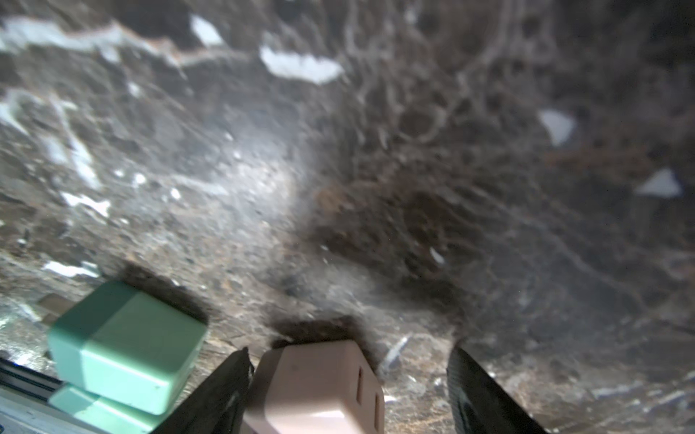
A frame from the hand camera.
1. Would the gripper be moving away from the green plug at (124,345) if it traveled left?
No
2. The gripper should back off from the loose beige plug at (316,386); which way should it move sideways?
right
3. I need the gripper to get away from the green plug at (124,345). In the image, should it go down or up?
down
